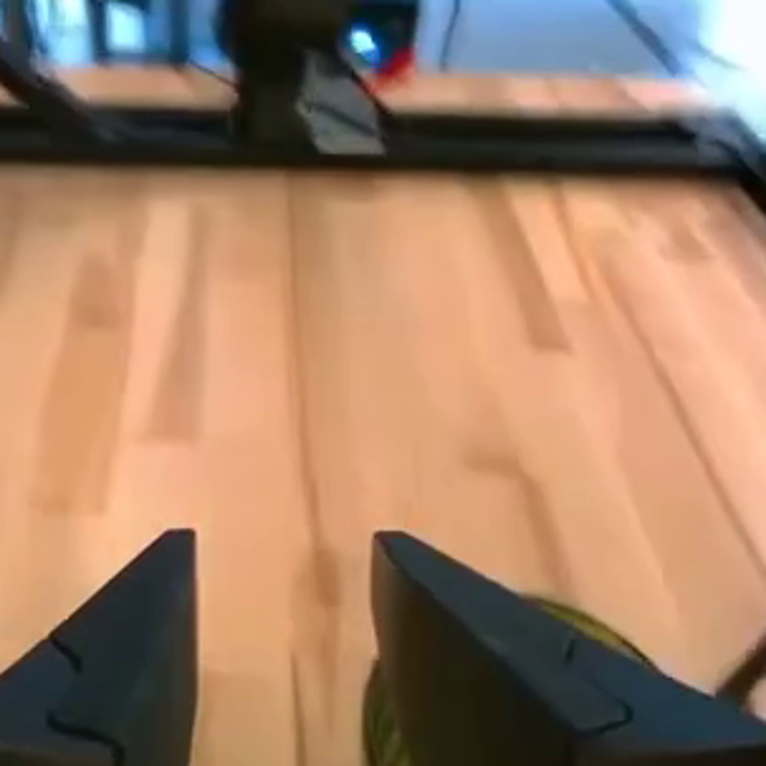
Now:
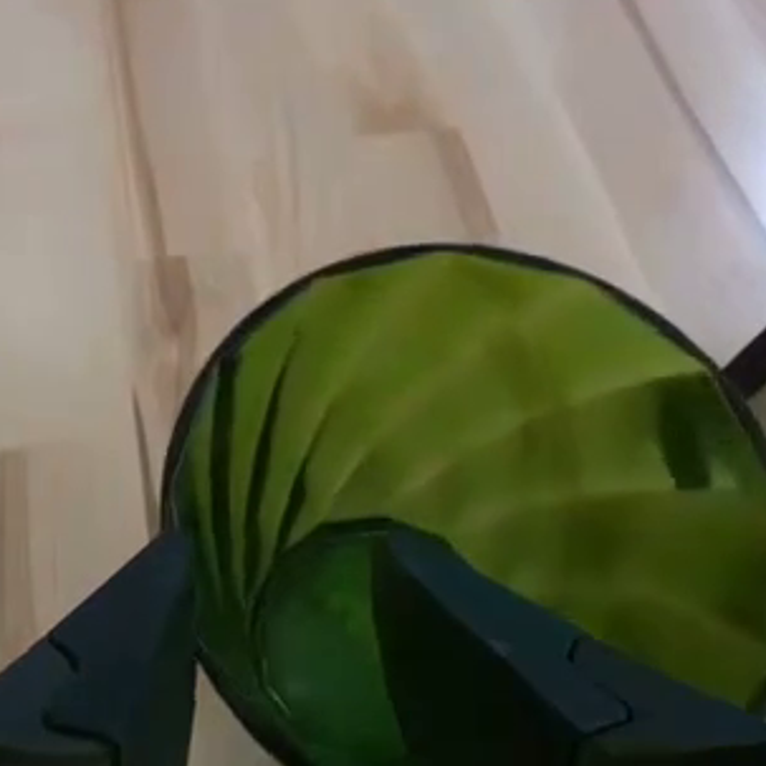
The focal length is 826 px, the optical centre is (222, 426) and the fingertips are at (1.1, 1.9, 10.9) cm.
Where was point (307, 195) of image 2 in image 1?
[425, 514]
